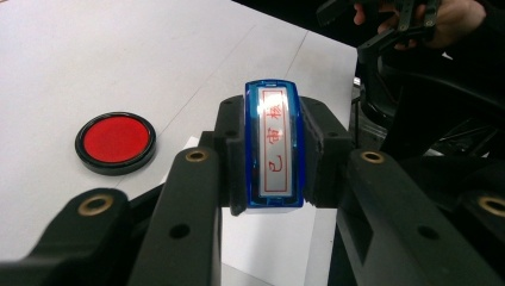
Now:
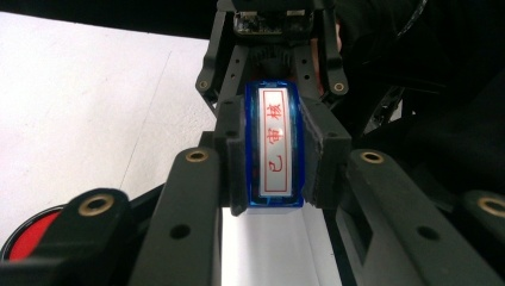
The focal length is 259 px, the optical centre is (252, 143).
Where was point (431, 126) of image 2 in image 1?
[495, 169]
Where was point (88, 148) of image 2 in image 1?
[161, 81]
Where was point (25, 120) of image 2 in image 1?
[125, 46]
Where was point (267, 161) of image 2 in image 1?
moved
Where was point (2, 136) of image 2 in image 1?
[107, 52]
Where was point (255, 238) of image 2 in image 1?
hidden
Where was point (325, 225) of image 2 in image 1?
[336, 216]
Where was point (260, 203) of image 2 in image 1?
on the gripper
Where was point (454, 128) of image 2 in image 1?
out of view
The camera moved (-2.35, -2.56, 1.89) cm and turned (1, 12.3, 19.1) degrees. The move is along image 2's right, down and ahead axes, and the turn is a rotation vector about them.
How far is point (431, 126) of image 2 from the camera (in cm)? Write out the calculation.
Match in image 1: (495, 169)
Lens distortion: small
Without the rotation = (495, 169) rotated by (-1, -12.3, -19.1) degrees = (404, 109)
Shift in x = 404 − 431 = -27 px
Pixels from centre = 404 − 252 = 152 px
Depth = (focal length × move right − pixels from centre × move ahead) / shift = (259 × (-2.35) − 152 × 1.89) / (-27) = (-608.65 − 287.28) / (-27) = -895.93 / (-27) = 33.2 cm
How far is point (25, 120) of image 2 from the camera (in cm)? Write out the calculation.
Match in image 1: (125, 46)
Lens distortion: small
Without the rotation = (125, 46) rotated by (-1, -12.3, -19.1) degrees = (19, 100)
Shift in y = 100 − 120 = -20 px
Pixels from centre = 100 − 143 = -43 px
Depth = (focal length × move down − pixels from centre × move ahead) / shift = (259 × (-2.56) − (-43) × 1.89) / (-20) = (-663.04 − (-81.27)) / (-20) = -581.77 / (-20) = 29.1 cm
